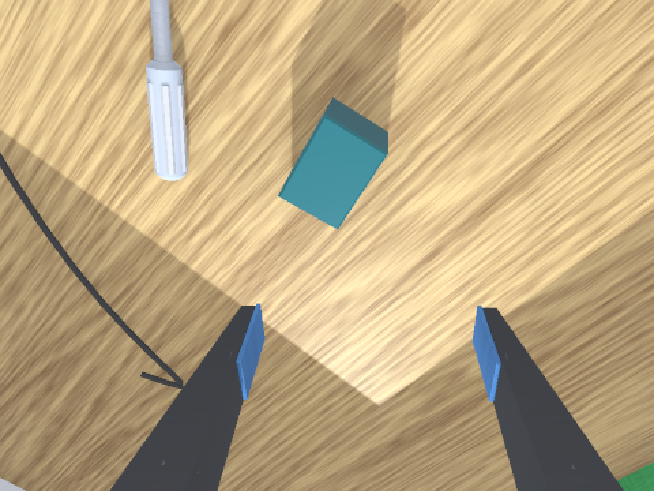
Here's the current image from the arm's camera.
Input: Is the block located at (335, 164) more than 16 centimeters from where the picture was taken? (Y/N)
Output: Y
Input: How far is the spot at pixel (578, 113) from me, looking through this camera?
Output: Close to 23.3 centimeters.
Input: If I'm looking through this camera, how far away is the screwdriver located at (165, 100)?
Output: The depth is 23.7 centimeters.
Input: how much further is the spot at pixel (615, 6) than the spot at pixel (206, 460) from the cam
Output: Looks like 9.6 centimeters.
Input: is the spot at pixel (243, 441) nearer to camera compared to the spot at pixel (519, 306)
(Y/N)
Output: N
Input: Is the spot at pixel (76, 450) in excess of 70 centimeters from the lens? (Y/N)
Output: N
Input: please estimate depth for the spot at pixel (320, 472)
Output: Estimated at 38.5 centimeters.
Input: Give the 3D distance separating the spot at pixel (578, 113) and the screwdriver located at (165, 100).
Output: Just about 20.7 centimeters.
